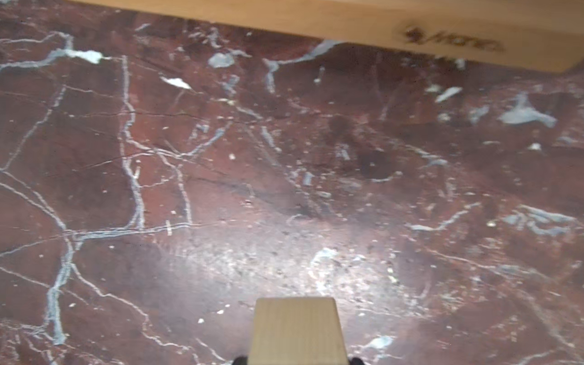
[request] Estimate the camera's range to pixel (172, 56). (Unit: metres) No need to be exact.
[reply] The depth is 0.17 metres.
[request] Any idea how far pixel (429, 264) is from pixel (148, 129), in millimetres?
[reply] Approximately 176 millimetres.
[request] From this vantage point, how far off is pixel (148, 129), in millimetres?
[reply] It's roughly 179 millimetres from the lens.
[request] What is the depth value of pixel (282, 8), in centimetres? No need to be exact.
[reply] About 11 centimetres from the camera.
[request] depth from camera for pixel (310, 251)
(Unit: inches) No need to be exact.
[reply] That's 7 inches.
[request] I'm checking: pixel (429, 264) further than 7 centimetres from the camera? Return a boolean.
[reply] true
